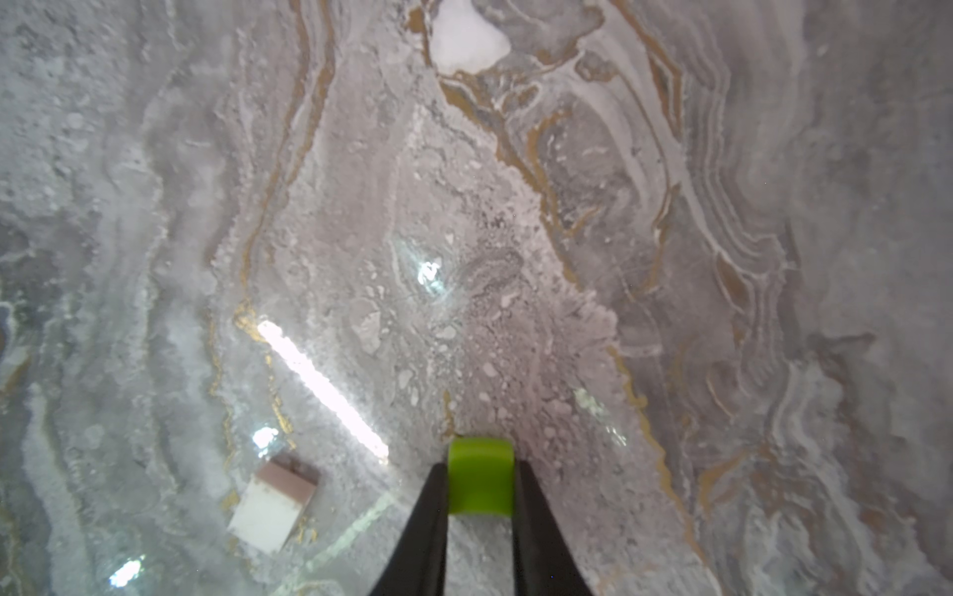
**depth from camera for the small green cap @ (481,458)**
90 millimetres

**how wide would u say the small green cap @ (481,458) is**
17 millimetres

